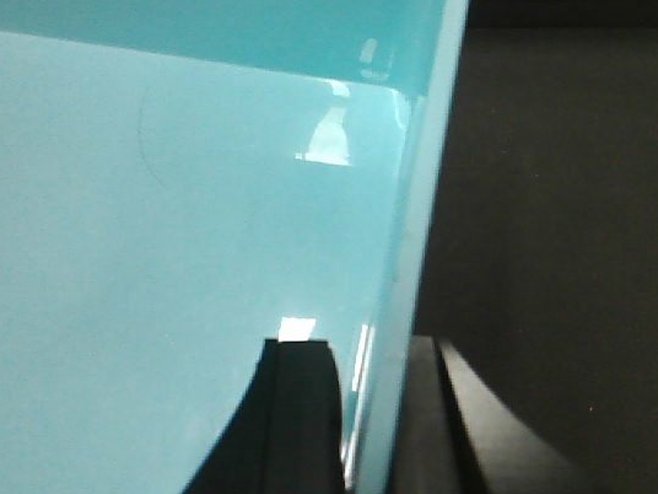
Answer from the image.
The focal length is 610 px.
For this image, determine the depth of the spot at pixel (571, 204). In inches, please. Write numbers in words.
Answer:
twenty-three inches
quick q: the spot at pixel (367, 430) under 8.5 inches from the cam? True or false?
Answer:
true
What is the distance between the spot at pixel (492, 48) and the spot at pixel (387, 205), measured point to point? In inches, please. Write numbers in words.
Answer:
twenty-four inches
The spot at pixel (481, 331) or the spot at pixel (387, 205): which one is nearer the camera?
Answer:
the spot at pixel (387, 205)
